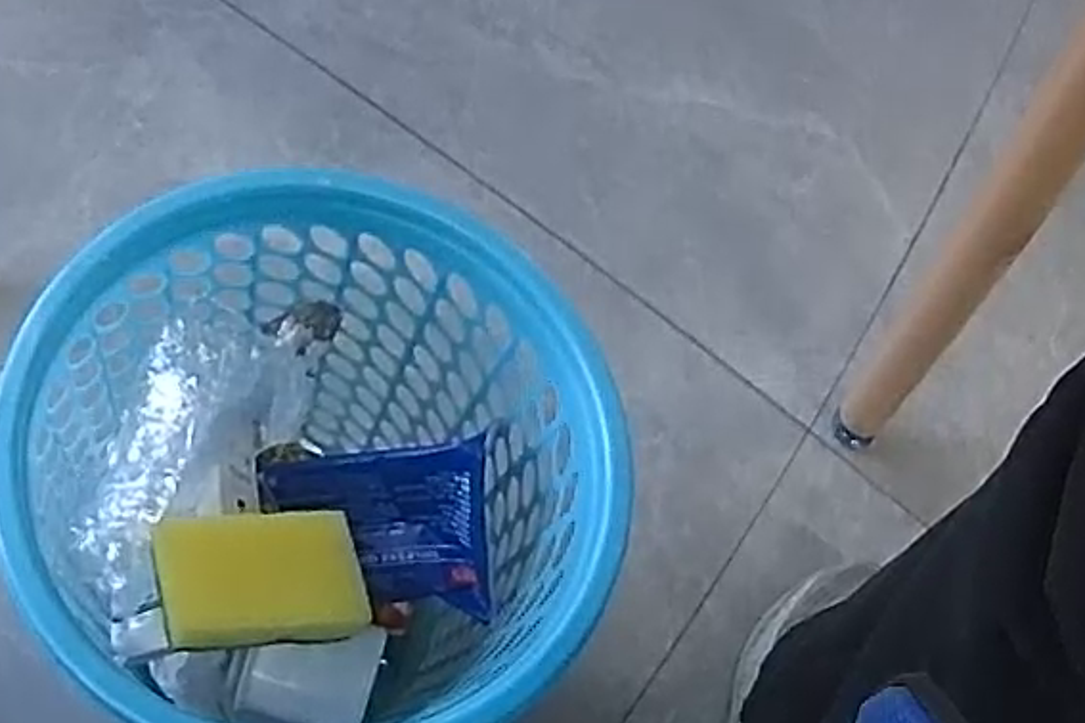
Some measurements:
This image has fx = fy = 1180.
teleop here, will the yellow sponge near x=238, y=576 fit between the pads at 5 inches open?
Yes.
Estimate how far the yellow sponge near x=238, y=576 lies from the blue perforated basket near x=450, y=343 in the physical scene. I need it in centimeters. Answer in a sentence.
A string stretched from the blue perforated basket near x=450, y=343 to the yellow sponge near x=238, y=576 would measure 16.2 centimeters.
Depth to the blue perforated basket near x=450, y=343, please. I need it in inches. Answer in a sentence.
Measured from the camera, the blue perforated basket near x=450, y=343 is 22.6 inches away.
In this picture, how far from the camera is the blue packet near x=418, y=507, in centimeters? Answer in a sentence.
The z-distance from the camera to the blue packet near x=418, y=507 is 54.8 centimeters.
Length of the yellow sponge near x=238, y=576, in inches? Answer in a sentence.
End to end, the yellow sponge near x=238, y=576 spans about 3.4 inches.
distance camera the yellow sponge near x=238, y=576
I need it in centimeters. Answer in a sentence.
Along the camera's viewing axis, the yellow sponge near x=238, y=576 is 48.9 centimeters out.
